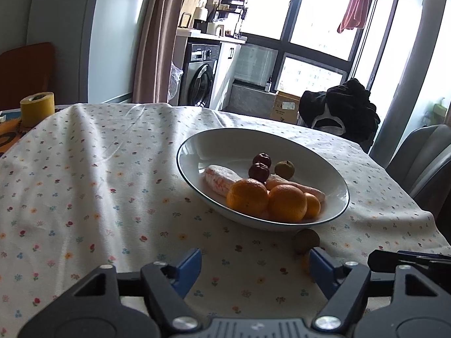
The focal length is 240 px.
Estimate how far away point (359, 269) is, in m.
0.089
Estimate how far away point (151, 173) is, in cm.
27.9
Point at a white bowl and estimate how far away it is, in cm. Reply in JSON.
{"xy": [233, 148], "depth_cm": 33.5}
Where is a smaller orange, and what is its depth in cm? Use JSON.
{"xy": [313, 203], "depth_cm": 25.5}
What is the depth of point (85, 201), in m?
0.202
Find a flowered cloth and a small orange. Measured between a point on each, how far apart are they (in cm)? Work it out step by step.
Flowered cloth: pixel (92, 190), depth ≈ 21.0 cm
Small orange: pixel (287, 200), depth ≈ 23.0 cm
Difference in the image plane ≈ 19.8 cm
Depth difference = 23.0 − 21.0 = 2.0 cm
Distance = √(difference in the image plane² + depth difference²) = √(19.8² + 2.0²) = 19.9 cm
